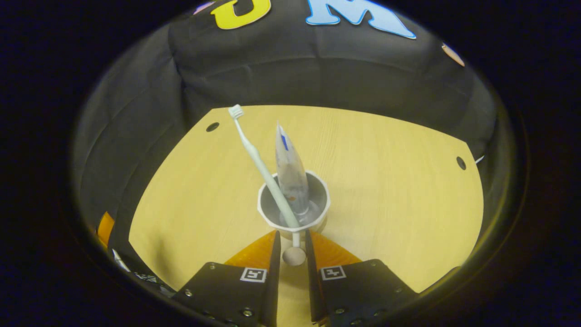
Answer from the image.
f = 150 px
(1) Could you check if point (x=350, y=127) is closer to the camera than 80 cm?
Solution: Yes
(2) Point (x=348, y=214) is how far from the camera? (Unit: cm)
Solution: I'd say 21.1 cm.
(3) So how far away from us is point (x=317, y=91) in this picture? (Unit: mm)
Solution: About 479 mm from the camera.
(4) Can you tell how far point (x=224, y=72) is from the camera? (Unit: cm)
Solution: Looks like 52.2 cm.
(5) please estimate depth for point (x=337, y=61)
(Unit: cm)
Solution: I'd estimate 34.4 cm.
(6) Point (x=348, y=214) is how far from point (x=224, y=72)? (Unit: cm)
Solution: About 81.4 cm.
